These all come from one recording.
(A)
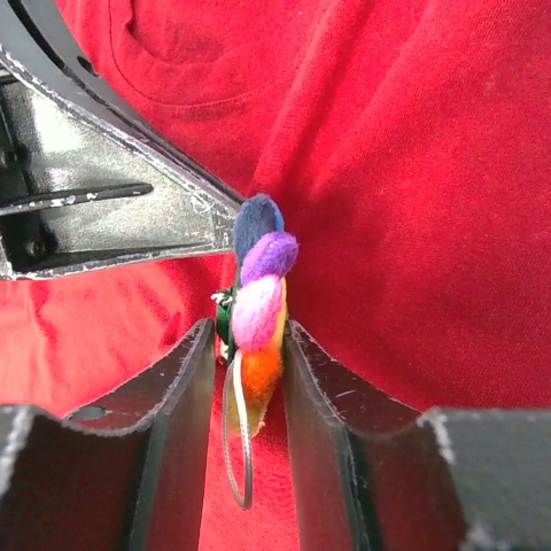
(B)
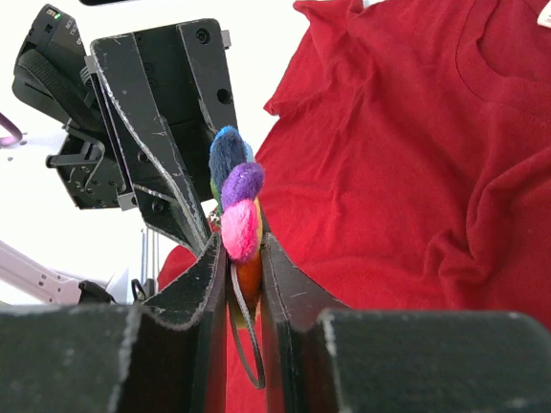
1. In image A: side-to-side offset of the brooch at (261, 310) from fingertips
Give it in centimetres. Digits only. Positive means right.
+0.4
